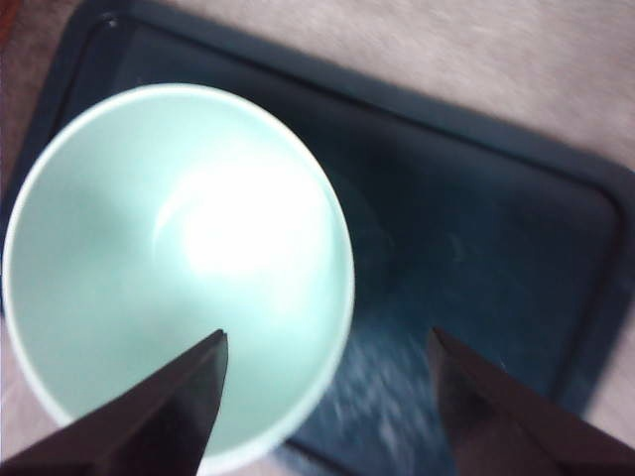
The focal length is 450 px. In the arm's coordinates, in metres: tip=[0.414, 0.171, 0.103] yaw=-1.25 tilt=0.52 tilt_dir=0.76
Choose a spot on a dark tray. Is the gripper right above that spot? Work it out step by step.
Dark tray: at (492, 230)
Where the gripper would land: (335, 340)
Offset right in the picture ~ 0.051 m
Offset up in the picture ~ 0.038 m
Picture right, in the arm's axes = (cos(yaw), sin(yaw)) = (cos(-1.25), sin(-1.25)) = (0.315, -0.949)
Picture up, in the arm's axes = (-sin(yaw), cos(yaw)) = (0.949, 0.315)
Move = offset right * picture right + offset up * picture up = 0.051 * (0.315, -0.949) + 0.038 * (0.949, 0.315) = (0.052, -0.036) m
Goal = tip + move = (0.414, 0.171) + (0.052, -0.036) = (0.466, 0.135) m
Distance to move = sqrt(0.052**2 + (-0.036)**2) = 0.063 m
Lined up (within 0.02 m)? 0.063 >= 0.02, so no
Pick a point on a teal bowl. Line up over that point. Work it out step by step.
Teal bowl: at (175, 218)
Where the gripper would land: (335, 340)
Offset right in the picture ~ -0.082 m
Offset up in the picture ~ 0.044 m
Picture right, in the arm's axes = (cos(yaw), sin(yaw)) = (cos(-1.25), sin(-1.25)) = (0.315, -0.949)
Picture up, in the arm's axes = (-sin(yaw), cos(yaw)) = (0.949, 0.315)
Move = offset right * picture right + offset up * picture up = -0.082 * (0.315, -0.949) + 0.044 * (0.949, 0.315) = (0.016, 0.092) m
Goal = tip + move = (0.414, 0.171) + (0.016, 0.092) = (0.430, 0.263) m
Distance to move = sqrt(0.016**2 + 0.092**2) = 0.093 m
Lined up before moving (within 0.02 m)? 0.093 >= 0.02, so no
